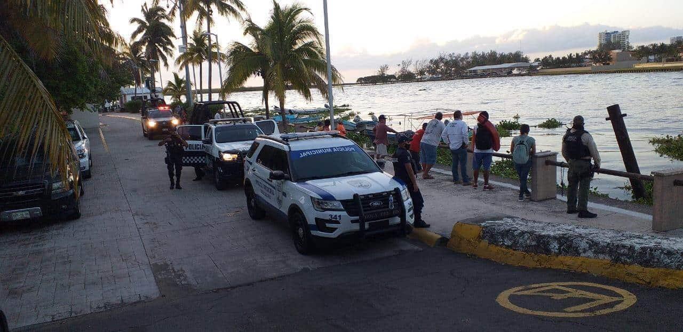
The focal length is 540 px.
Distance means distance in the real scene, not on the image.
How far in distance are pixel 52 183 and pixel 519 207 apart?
9.38 meters

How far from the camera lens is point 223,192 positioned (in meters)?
14.3

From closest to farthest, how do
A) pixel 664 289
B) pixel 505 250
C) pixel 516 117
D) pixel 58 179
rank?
1. pixel 664 289
2. pixel 505 250
3. pixel 58 179
4. pixel 516 117

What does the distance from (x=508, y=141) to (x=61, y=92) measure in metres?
25.4

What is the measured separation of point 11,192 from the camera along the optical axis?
10625mm

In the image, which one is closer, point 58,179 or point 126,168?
point 58,179

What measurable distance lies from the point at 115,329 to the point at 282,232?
4.23 meters

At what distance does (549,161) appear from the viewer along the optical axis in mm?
10680

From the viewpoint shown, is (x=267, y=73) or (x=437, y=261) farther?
(x=267, y=73)

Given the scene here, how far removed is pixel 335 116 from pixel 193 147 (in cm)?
4734

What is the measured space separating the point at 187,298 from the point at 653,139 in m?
32.2

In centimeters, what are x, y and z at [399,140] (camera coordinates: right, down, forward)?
(101, -44, 938)

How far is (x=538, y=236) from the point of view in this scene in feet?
24.0

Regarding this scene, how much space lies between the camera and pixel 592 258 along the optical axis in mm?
6688

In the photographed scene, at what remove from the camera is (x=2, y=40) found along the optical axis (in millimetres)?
6672

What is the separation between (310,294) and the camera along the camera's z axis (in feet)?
22.3

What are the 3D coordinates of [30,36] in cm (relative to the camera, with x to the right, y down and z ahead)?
(-512, -214, 888)

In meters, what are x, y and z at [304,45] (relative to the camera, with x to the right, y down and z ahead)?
(-1.58, -5.14, 22.91)

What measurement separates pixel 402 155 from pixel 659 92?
82659mm

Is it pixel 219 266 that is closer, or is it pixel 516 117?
pixel 219 266

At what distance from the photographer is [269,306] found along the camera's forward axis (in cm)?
647

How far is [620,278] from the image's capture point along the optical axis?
6.31 metres

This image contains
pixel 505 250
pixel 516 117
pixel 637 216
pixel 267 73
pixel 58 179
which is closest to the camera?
pixel 505 250
